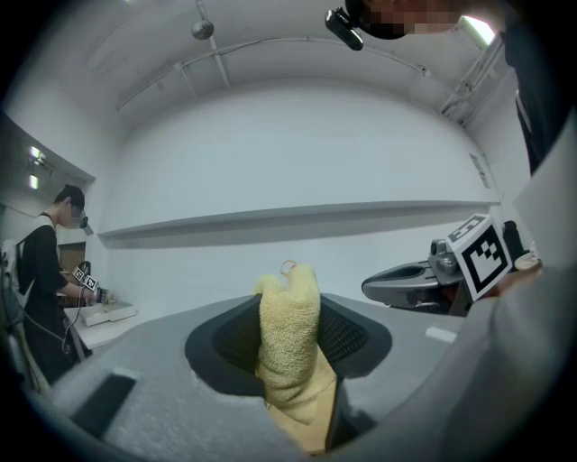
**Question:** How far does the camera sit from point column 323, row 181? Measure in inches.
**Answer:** 28.2 in.

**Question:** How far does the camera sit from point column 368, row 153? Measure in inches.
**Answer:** 29.6 in.

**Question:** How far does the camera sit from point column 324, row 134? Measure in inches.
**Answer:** 31.2 in.

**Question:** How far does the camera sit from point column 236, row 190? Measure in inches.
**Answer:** 28.6 in.

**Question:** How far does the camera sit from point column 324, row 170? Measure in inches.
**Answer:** 28.7 in.

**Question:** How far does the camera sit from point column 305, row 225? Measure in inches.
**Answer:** 32.7 in.

